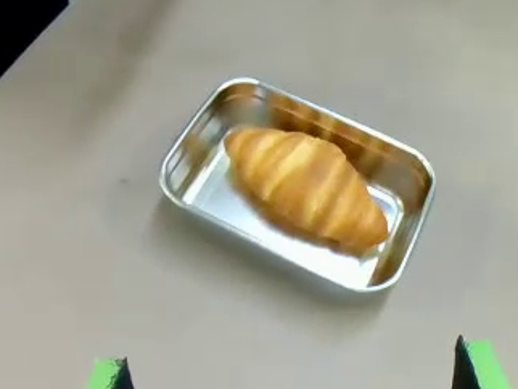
A grasp on the croissant at <298, 176> requires a jaw opening of about 7.6 cm.
The longest side of the croissant at <298, 176> is approximately 13.1 cm.
